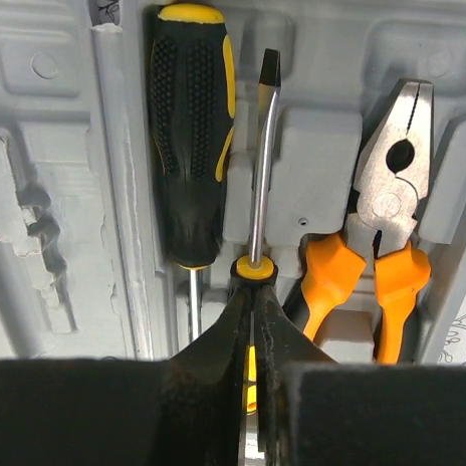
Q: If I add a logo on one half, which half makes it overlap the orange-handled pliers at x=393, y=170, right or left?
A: Right.
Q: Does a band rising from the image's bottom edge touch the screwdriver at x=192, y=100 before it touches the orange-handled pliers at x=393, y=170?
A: No.
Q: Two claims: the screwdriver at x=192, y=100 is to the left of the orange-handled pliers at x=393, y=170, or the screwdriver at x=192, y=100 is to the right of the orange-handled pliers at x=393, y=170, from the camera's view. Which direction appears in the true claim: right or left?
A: Left.
